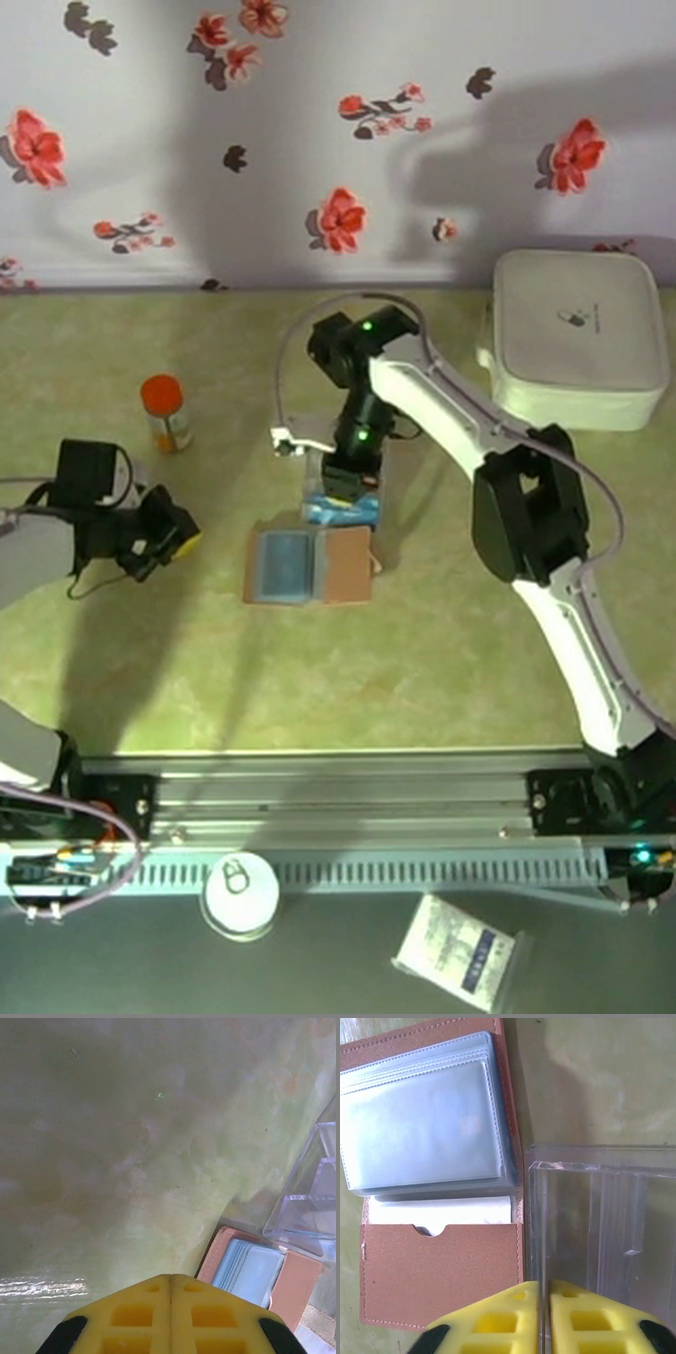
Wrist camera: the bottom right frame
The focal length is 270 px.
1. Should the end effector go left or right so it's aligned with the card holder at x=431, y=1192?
Pretty sure it's left.
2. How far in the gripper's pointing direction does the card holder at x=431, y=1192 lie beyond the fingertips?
Roughly 58mm ahead of the tips.
